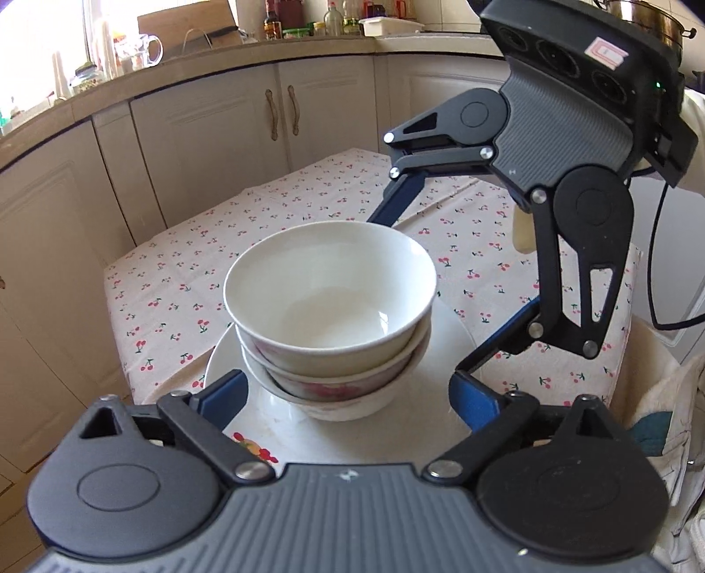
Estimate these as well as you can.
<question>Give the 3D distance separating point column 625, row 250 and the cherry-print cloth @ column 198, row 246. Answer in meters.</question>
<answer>Approximately 0.464 meters</answer>
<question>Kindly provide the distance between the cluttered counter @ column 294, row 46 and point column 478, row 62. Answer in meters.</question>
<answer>Approximately 0.481 meters</answer>
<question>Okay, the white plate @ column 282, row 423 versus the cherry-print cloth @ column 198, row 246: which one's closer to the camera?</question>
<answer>The white plate</answer>
